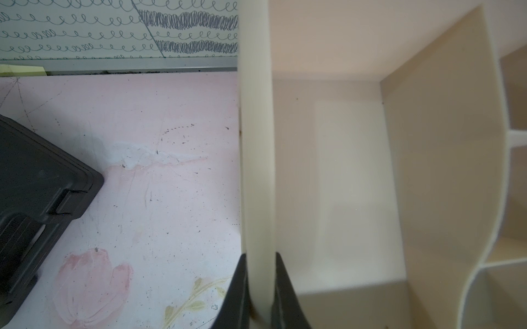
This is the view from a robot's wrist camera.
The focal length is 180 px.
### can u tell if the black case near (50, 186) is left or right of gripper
left

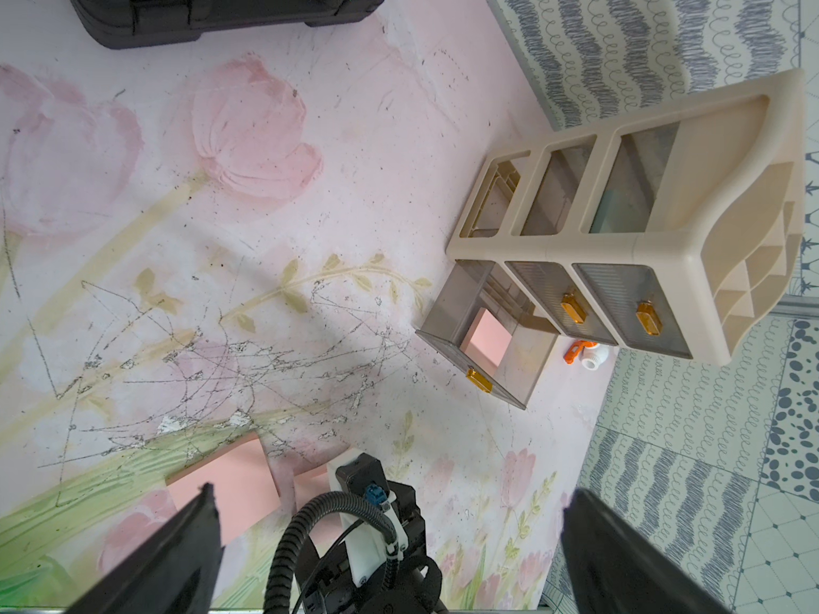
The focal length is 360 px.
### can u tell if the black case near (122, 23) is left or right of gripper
left

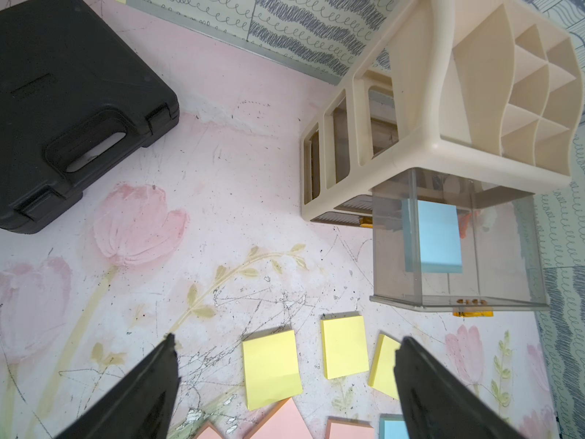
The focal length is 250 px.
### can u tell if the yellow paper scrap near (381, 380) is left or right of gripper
right

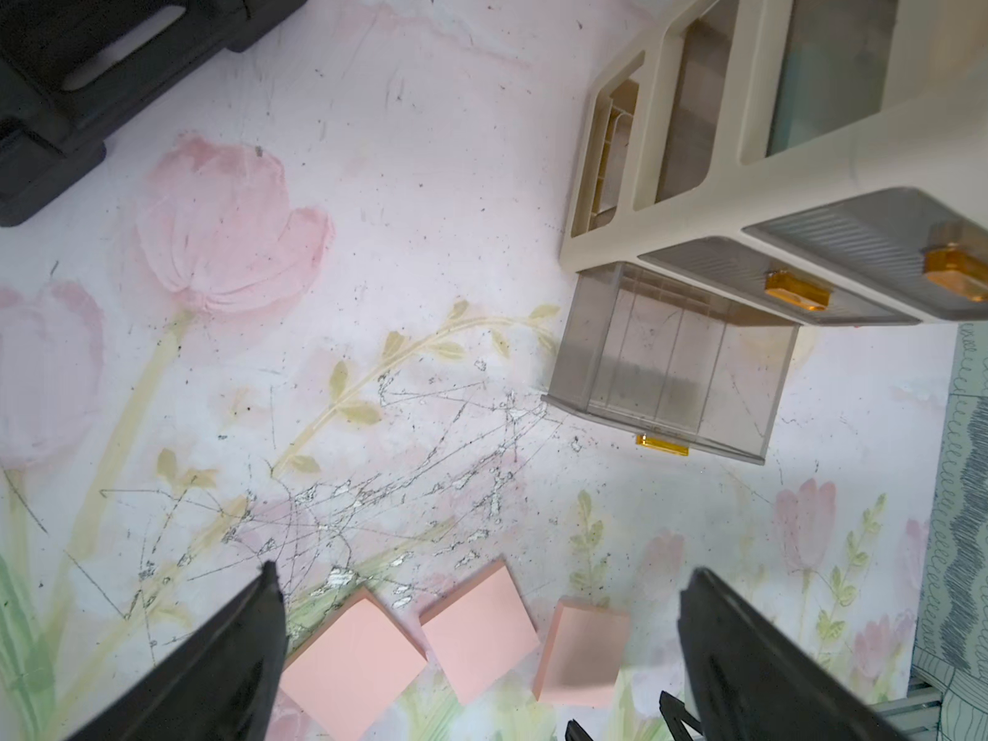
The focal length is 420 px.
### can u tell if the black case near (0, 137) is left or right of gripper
left

